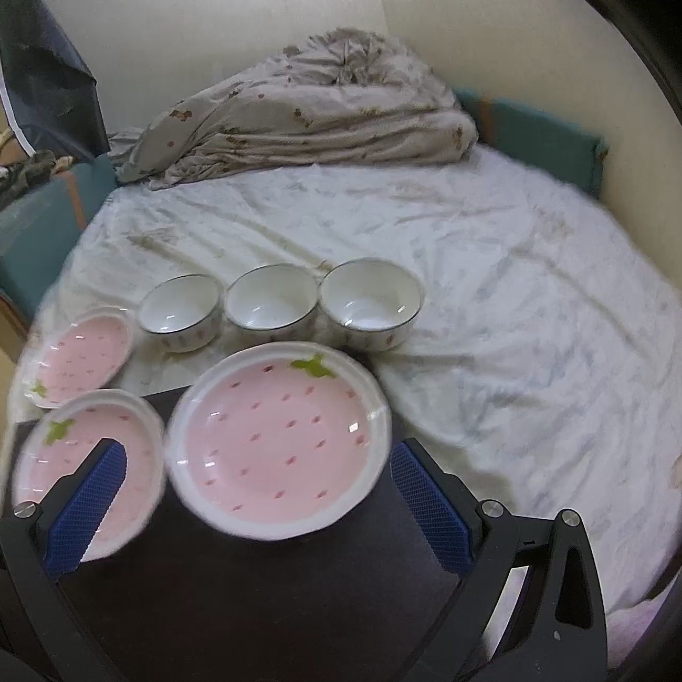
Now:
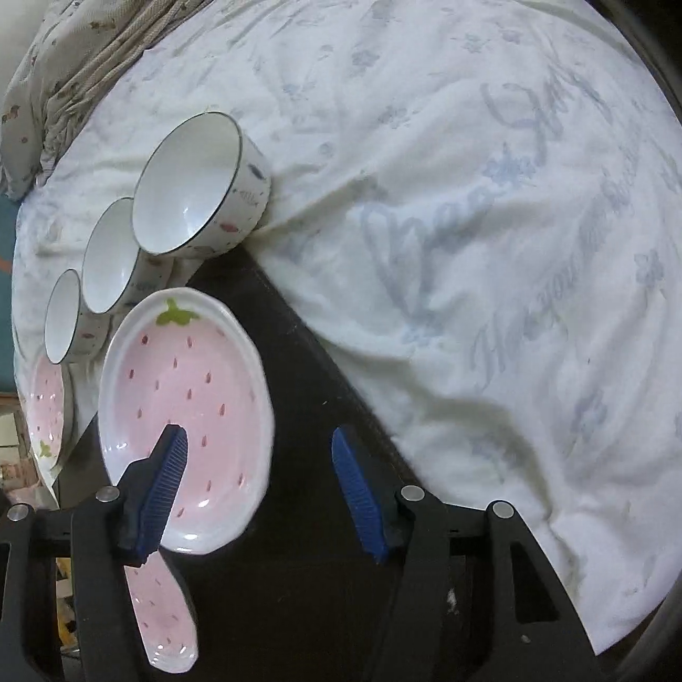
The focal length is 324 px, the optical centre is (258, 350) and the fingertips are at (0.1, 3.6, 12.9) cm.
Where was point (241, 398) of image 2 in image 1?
[345, 442]
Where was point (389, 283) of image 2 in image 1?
[463, 411]
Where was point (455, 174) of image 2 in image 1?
[509, 374]
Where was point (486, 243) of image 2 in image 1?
[514, 409]
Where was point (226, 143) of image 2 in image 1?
[398, 294]
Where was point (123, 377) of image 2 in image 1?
[225, 383]
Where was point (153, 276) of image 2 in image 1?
[300, 333]
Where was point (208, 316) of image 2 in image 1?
[348, 380]
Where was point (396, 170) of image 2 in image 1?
[483, 360]
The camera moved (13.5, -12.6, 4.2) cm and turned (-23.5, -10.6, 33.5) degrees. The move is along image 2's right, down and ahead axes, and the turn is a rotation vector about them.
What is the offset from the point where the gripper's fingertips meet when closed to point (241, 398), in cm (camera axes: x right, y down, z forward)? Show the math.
Same point in image 1: (345, 442)
Lens distortion: small
With the camera's turn undone = (345, 442) rotated by (23.5, 10.6, -33.5) degrees = (412, 229)
Disparity in x = 412 − 241 = 171 px
Pixels from centre = 412 − 258 = 154 px
Depth = (focal length × move right − pixels from centre × move ahead) ÷ disparity = (324 × 13.5 − 154 × 4.2) ÷ 171 = (4374 − 646.8) ÷ 171 = 3727.2 ÷ 171 = 21.8 cm
Right of the camera = (x − centre x) × depth ÷ focal length = (241 − 258) × 21.8 ÷ 324 = -1.1 cm
Down from the camera = (y − centre y) × depth ÷ focal length = (398 − 350) × 21.8 ÷ 324 = 3.2 cm
From the fingertips = (right, down, depth) − fingertips = (-1.1, 3.2, 21.8) − (0.1, 3.6, 12.9) = (-1.2, -0.4, 8.9) cm
Is that point where the fingertips would close? no
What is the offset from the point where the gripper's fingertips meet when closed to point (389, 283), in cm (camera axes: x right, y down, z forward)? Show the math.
Same point in image 1: (463, 411)
Lens distortion: too large to triangulate
Estimated depth ≈ 15.2 cm
Right of the camera ≈ 6.6 cm
Down from the camera ≈ -3.4 cm
From the fingertips = (right, down, depth) − fingertips = (6.6, -3.4, 15.2) − (0.1, 3.6, 12.9) = (6.5, -7.0, 2.3) cm
Is that point where the fingertips would close? no
